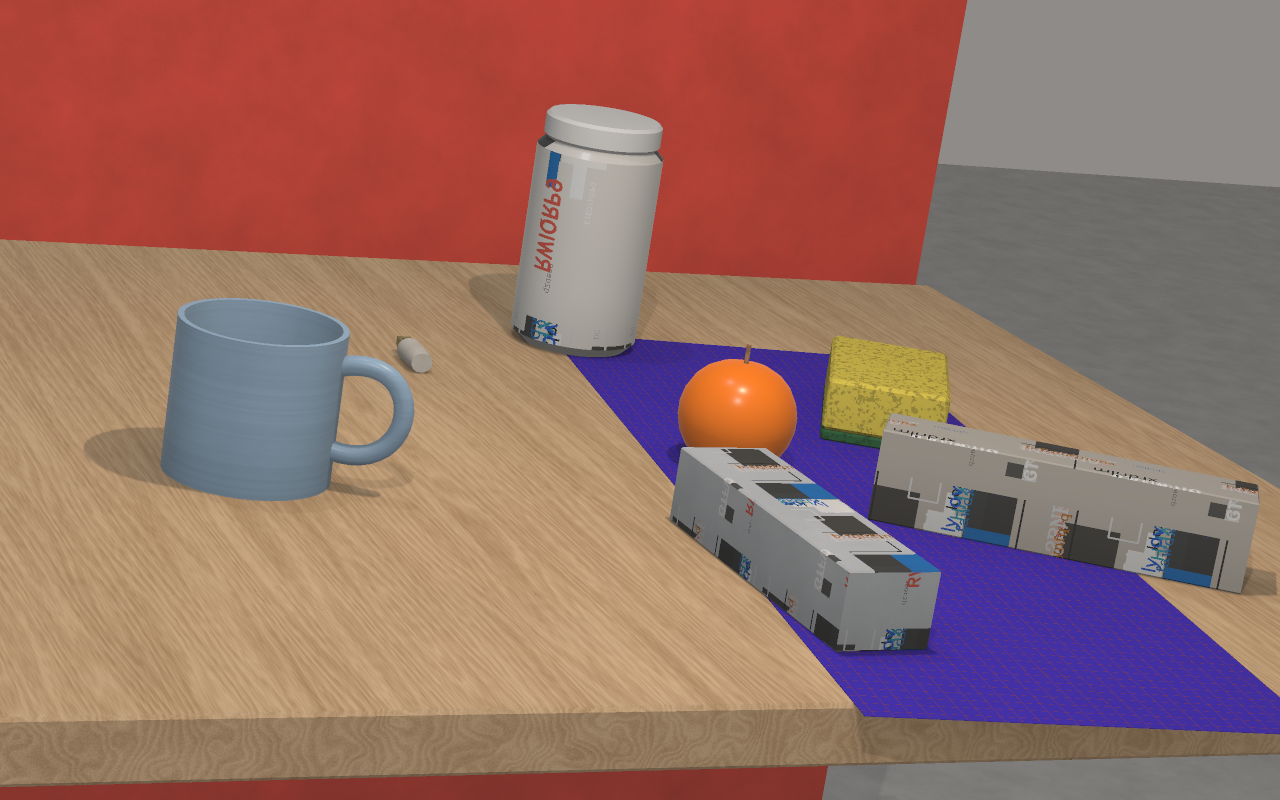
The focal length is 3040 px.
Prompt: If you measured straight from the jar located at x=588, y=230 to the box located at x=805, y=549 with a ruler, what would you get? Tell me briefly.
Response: Straight line: 0.42 meters.

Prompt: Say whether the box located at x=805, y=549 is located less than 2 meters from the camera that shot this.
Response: yes

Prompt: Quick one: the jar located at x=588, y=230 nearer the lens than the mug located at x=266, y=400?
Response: no

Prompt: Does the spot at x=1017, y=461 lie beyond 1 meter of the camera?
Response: yes

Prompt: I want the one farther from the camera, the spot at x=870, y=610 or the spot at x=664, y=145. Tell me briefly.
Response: Farther: the spot at x=664, y=145

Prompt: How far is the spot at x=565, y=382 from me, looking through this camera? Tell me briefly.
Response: The camera is 1.73 meters from the spot at x=565, y=382.

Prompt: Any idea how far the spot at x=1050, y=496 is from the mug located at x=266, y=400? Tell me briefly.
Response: About 0.40 meters apart.

